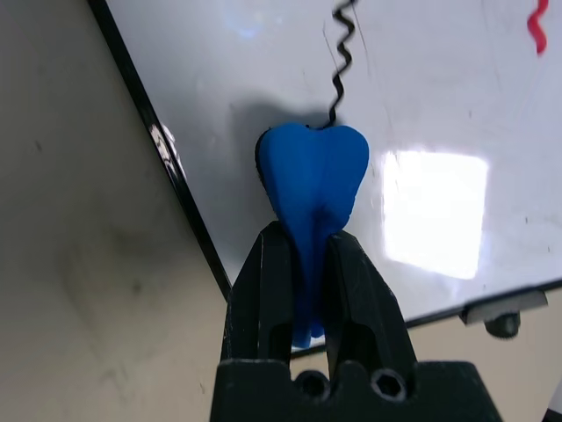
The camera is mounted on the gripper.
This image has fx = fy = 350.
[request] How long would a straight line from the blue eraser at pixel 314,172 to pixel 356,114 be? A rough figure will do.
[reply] Approximately 4 centimeters
